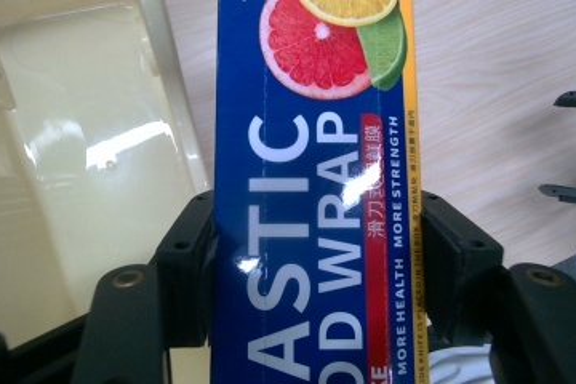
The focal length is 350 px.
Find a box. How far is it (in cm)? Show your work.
Position in the image: (312, 192)
Opposite edges: (215, 192), (421, 192)
Size in the image = 421 - 215 = 206 px
Physical size ≈ 5.2 cm
Distance = focal length * physical size / size in the image = 350 * 5.2 / 206 = 8.8 cm
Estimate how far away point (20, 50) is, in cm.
30.9
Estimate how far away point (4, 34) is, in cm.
30.6
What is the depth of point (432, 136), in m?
0.395
